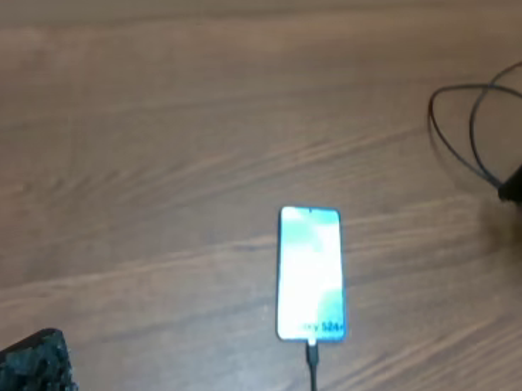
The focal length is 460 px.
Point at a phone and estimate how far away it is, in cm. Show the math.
Pixel: (312, 282)
Edge pixels: (311, 208), (311, 340)
Size in pixels = 340 − 208 = 132 px
Actual size ≈ 15.5 cm
Distance from the camera = focal length × actual size / size in pixels = 460 × 15.5 / 132 = 54.0 cm
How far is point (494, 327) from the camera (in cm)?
55.1
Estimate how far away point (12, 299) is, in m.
0.46
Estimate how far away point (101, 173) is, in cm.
54.6
